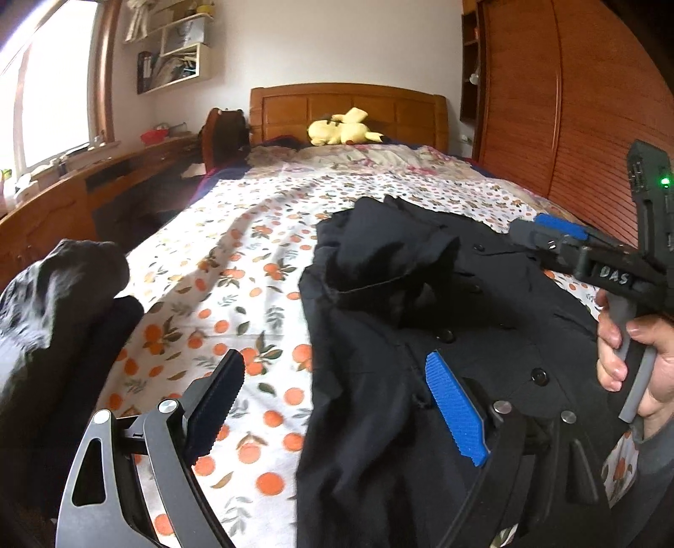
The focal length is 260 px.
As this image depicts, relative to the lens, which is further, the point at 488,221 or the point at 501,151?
the point at 501,151

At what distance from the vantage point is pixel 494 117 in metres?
1.165

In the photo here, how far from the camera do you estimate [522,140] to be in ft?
3.222

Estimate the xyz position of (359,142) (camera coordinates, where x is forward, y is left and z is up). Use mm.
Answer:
(1489, -152, 905)

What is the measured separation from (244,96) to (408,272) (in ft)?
6.680

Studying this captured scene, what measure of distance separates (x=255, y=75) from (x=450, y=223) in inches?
73.88

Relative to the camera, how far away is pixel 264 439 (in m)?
0.185

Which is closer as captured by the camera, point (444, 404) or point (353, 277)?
point (444, 404)

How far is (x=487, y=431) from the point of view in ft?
0.207

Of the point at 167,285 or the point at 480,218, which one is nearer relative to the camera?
the point at 167,285

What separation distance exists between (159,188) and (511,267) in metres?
1.652

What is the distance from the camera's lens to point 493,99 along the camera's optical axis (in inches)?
43.96

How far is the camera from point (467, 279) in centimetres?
38.7

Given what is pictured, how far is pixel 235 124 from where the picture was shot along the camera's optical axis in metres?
1.230

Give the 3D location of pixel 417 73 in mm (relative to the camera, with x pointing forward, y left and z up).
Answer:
(1450, -641, 1637)

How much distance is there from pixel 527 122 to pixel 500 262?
3.849 ft

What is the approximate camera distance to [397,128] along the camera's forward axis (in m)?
1.622

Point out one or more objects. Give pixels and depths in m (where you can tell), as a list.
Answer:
- yellow plush toy [341,129]: 1.477 m
- slatted wooden wardrobe [569,127]
- bed [236,261]: 0.432 m
- black buttoned coat [442,337]: 0.282 m
